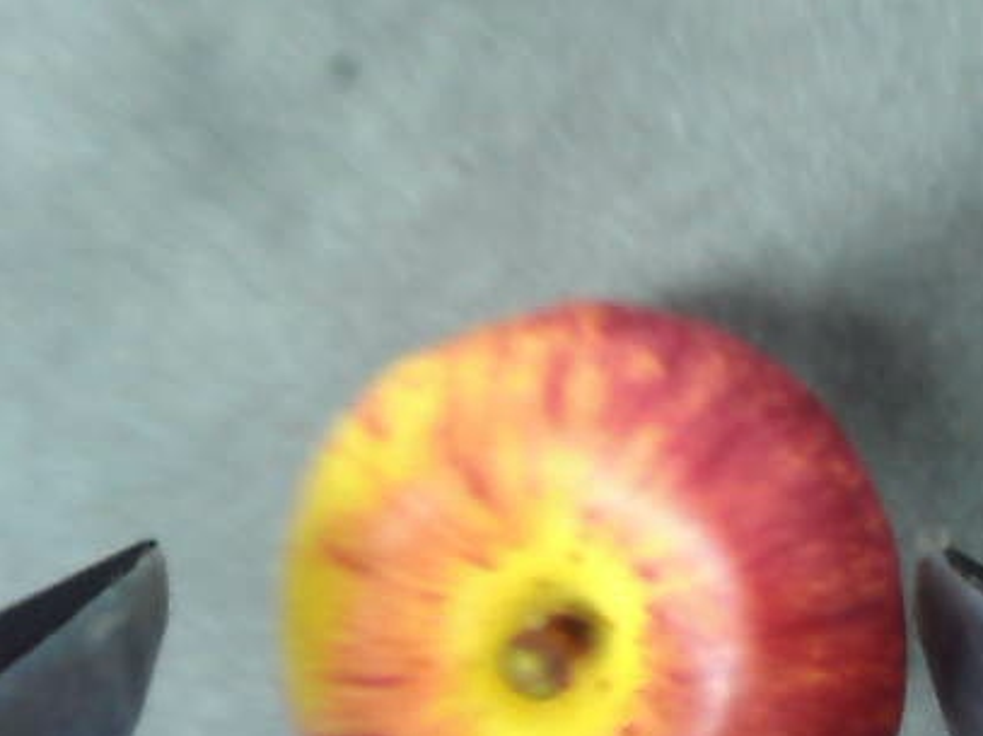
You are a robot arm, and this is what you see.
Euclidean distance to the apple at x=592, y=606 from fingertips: 3.5 cm
